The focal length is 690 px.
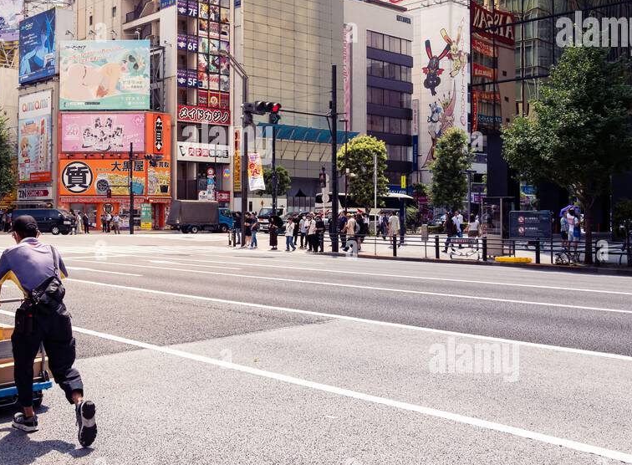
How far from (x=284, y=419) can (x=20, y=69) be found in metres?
72.5

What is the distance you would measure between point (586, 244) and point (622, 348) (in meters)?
15.7

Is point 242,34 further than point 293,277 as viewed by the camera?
Yes

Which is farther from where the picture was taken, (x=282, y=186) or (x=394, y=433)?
(x=282, y=186)

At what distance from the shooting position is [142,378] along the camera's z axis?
7126 millimetres

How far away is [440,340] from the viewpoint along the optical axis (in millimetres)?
9444

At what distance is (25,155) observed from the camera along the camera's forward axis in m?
65.7

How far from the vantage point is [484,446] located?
17.5 feet

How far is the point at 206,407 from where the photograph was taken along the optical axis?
6126 millimetres

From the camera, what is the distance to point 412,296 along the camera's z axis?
1402 centimetres

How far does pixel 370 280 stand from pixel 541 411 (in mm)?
10846

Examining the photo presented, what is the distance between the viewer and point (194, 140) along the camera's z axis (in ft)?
231

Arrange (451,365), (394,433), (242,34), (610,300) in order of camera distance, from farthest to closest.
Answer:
(242,34) → (610,300) → (451,365) → (394,433)

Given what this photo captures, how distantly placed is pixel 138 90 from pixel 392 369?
6030 cm

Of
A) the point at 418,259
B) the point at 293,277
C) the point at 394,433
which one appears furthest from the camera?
the point at 418,259

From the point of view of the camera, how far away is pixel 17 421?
17.4 feet

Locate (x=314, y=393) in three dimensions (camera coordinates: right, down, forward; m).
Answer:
(-0.03, 1.51, 6.71)

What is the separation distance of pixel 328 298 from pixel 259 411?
7.43m

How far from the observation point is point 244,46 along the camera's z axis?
254ft

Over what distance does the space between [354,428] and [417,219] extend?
58354 mm

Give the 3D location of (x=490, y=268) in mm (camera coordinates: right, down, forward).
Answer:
(5516, 1096, 23237)

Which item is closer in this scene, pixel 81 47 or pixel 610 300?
pixel 610 300

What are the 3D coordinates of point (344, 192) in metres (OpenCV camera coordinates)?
(2.79, -4.08, 70.72)
